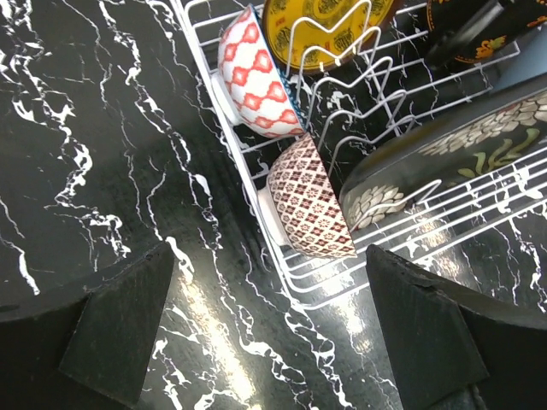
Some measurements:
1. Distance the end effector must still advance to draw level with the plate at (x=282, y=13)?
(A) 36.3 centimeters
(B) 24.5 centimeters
(B)
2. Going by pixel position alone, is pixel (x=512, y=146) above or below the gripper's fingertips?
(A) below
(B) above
(B)
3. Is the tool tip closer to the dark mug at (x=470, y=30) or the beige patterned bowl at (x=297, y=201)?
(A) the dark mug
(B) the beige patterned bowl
(B)
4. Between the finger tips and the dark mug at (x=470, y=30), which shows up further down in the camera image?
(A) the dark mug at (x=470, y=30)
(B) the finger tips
(B)
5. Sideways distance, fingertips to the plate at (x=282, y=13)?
0.7 centimeters right.
